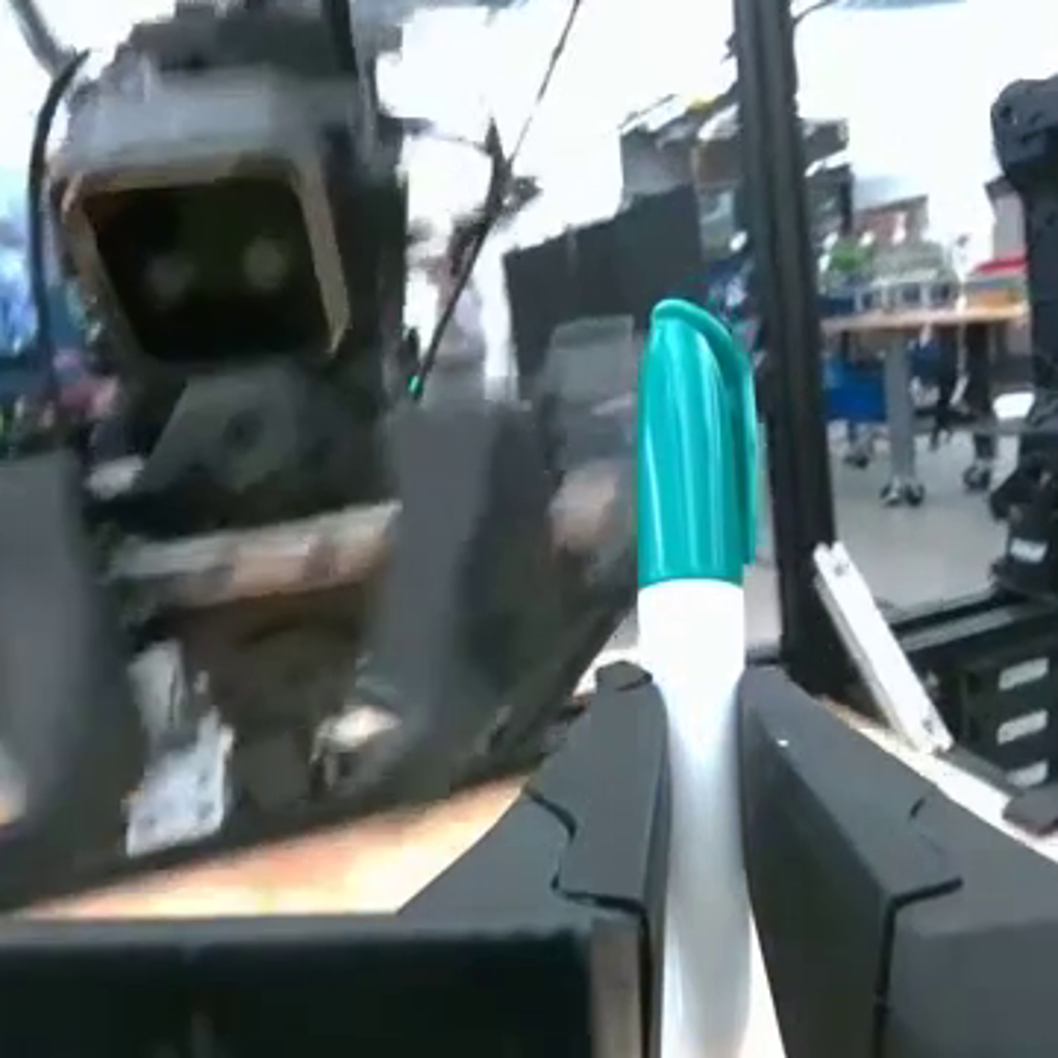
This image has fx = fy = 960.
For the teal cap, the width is 1.5 centimeters.
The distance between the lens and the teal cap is 11.3 centimeters.
